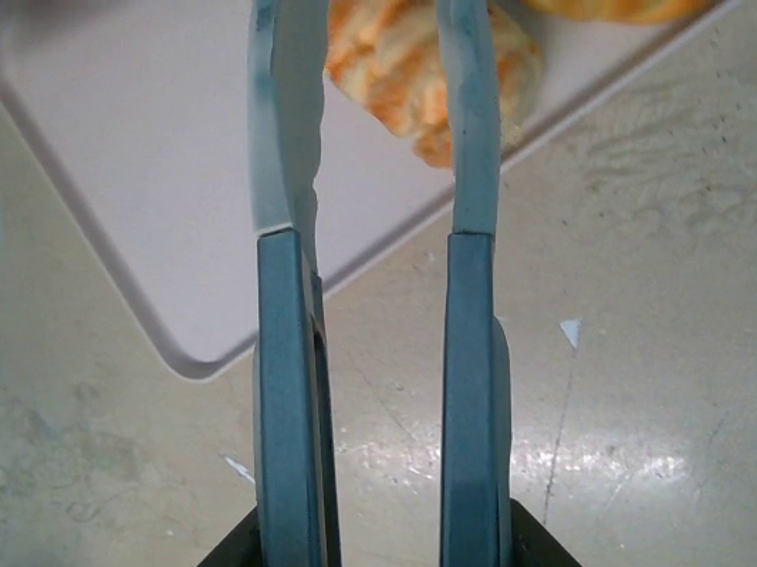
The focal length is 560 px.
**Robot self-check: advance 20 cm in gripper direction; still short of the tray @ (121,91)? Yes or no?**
yes

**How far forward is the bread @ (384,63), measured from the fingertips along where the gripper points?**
17.5 cm

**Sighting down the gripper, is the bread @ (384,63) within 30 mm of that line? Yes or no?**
no

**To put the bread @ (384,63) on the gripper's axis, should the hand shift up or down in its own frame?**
up

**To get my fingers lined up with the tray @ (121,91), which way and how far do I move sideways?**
left by 16.1 cm

